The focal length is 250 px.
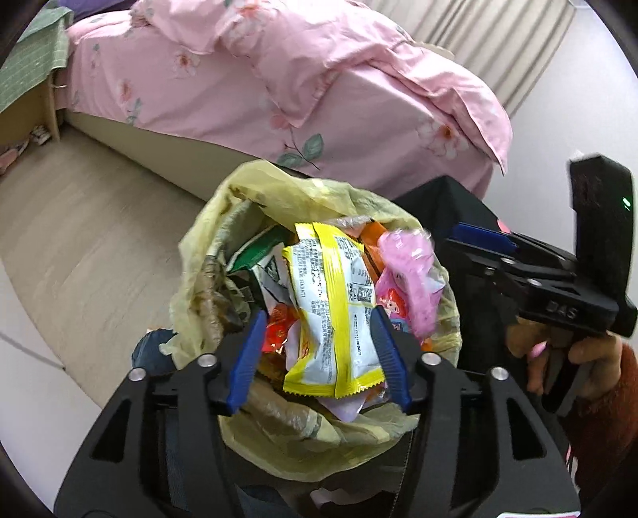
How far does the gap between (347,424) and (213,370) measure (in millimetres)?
97

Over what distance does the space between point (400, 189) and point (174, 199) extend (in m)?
0.713

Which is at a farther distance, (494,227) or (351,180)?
(351,180)

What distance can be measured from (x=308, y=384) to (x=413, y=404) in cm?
8.2

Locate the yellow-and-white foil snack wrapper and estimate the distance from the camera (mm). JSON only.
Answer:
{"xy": [330, 314], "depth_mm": 147}

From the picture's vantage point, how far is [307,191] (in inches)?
7.52

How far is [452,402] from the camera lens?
5.3cm

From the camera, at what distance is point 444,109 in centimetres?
36.0

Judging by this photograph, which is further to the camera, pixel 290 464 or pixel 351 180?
pixel 351 180

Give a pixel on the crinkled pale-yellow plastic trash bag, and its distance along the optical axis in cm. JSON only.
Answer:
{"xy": [275, 187], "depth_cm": 17.6}

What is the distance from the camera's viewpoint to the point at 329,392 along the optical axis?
0.131 metres

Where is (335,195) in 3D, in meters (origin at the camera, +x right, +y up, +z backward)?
(0.017, 0.052, -0.211)

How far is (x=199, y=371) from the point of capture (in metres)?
0.069

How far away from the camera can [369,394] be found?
0.159 meters

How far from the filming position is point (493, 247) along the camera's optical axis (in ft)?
0.570

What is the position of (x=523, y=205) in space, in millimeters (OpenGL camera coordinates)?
(1255, 296, -1066)

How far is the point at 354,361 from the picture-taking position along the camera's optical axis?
14.3 centimetres

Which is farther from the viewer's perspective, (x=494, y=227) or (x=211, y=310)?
(x=494, y=227)

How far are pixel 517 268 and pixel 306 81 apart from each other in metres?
0.410
